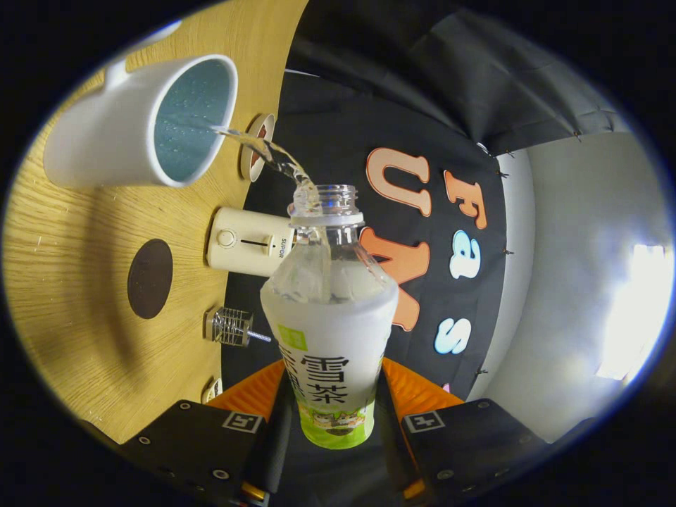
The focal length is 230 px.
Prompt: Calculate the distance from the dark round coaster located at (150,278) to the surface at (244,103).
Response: 36.5cm

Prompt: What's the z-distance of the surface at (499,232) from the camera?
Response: 107.0cm

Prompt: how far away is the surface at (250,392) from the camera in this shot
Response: 8.9cm

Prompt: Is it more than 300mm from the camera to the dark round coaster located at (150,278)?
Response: no

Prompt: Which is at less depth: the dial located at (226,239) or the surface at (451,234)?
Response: the dial located at (226,239)

